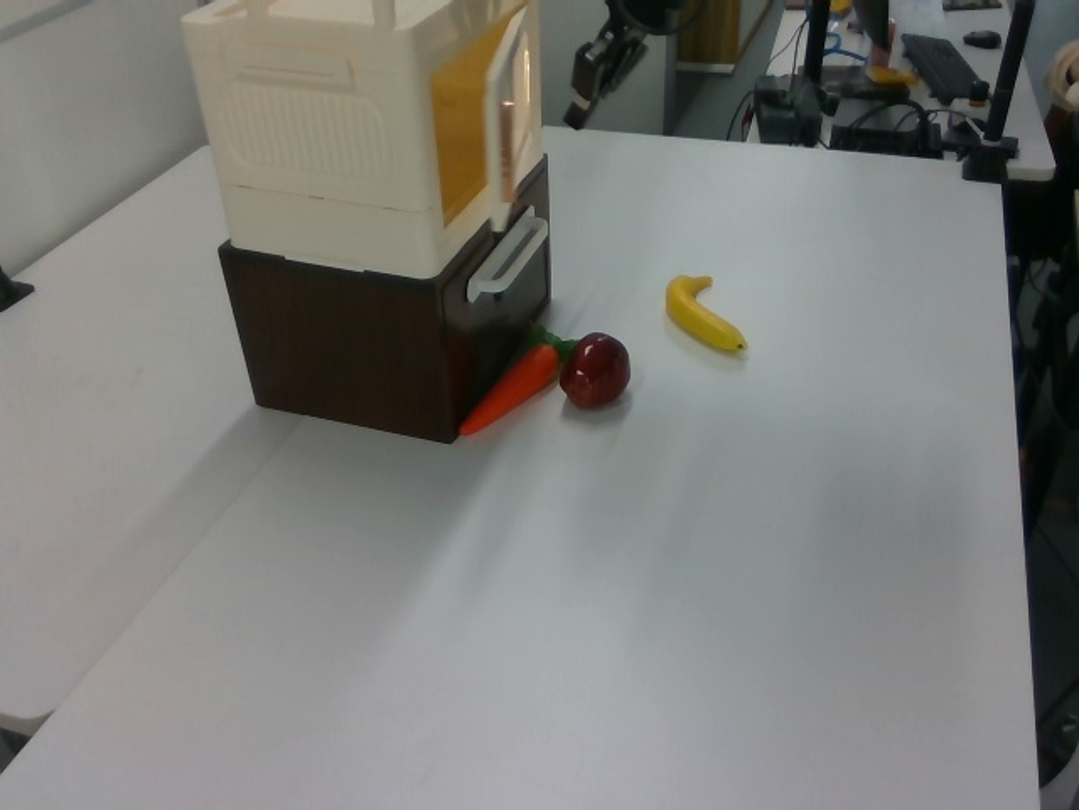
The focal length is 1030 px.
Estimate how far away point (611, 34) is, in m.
0.994
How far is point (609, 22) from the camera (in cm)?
98.8
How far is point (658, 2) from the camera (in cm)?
96.7
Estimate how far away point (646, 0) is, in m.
0.966
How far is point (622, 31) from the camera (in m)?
0.989
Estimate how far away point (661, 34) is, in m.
0.999
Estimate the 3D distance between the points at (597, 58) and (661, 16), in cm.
7.1
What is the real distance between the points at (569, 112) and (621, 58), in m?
0.083
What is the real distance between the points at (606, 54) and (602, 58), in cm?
1.0
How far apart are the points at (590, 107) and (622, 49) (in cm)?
7.3
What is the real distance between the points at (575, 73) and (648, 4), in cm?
9.7
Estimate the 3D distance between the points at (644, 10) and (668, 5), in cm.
2.3
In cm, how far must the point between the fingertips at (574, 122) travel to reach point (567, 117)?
1.5
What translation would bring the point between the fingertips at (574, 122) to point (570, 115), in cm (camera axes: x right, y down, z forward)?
-0.4, -0.2, -1.7
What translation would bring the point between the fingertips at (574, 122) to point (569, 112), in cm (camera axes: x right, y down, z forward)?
-0.6, -0.6, -1.8
